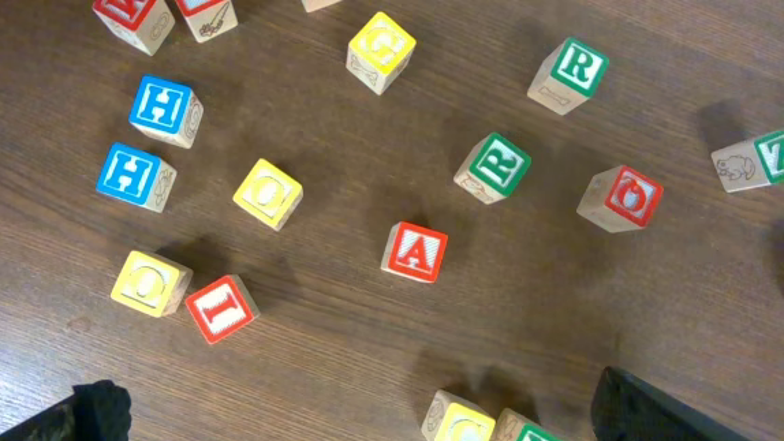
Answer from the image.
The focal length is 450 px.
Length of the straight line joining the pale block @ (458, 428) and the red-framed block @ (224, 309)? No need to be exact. roughly 6 inches
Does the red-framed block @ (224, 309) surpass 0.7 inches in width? yes
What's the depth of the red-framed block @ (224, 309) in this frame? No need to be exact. roughly 10 inches
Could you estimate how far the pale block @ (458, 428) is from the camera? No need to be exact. roughly 10 inches
